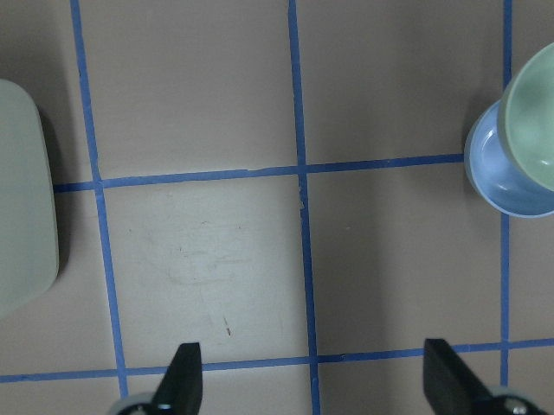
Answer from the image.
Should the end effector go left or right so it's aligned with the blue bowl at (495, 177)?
right
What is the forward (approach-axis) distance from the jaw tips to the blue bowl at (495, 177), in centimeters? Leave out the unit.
29.6
